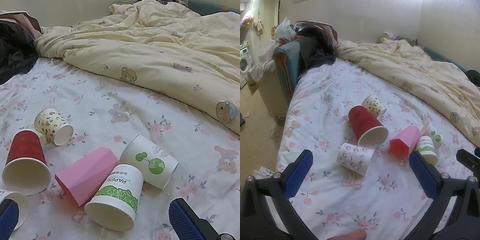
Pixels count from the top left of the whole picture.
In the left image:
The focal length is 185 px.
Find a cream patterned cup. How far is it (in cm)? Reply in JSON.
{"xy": [53, 126], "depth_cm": 38.0}
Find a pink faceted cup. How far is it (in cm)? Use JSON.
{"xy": [85, 175], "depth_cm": 27.3}
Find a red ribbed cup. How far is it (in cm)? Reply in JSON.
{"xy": [25, 159], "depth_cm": 28.0}
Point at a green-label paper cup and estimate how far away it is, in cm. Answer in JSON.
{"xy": [117, 197], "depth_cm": 22.5}
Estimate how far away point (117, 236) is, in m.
0.247
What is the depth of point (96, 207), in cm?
23.4
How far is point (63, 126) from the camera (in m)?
0.380
